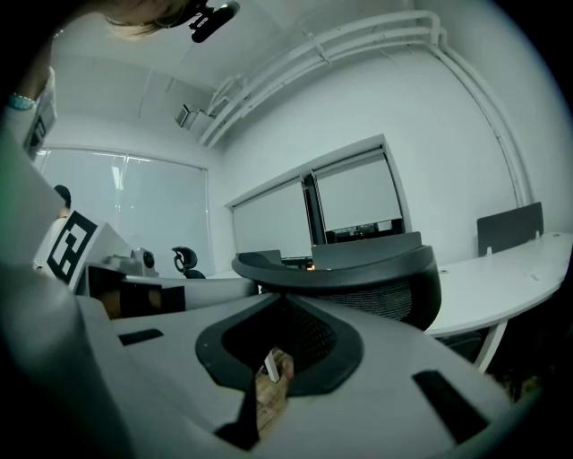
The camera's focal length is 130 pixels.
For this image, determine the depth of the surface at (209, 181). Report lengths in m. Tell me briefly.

1.84 m or so.

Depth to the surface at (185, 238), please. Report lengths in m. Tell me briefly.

Somewhere near 1.49 m.

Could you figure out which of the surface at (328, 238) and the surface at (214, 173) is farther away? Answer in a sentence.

The surface at (214, 173) is further away.

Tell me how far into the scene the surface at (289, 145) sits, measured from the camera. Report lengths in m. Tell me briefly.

About 1.28 m from the camera.

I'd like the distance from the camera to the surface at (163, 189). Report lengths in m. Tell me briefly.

Somewhere near 1.33 m.

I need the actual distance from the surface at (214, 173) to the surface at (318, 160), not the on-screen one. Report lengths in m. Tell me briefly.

Somewhere around 1.65 m.

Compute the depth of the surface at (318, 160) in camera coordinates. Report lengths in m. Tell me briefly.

1.15 m, roughly.

